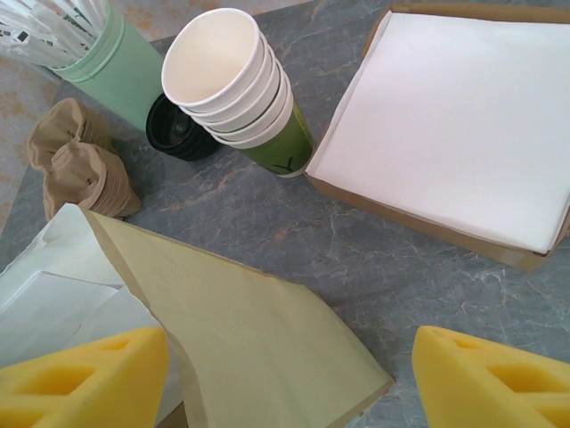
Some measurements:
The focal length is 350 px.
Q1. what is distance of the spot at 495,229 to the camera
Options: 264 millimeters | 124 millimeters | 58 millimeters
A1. 264 millimeters

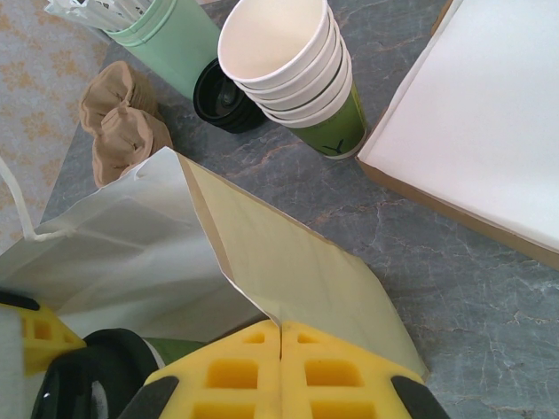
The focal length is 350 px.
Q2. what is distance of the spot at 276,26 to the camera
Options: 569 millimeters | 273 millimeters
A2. 273 millimeters

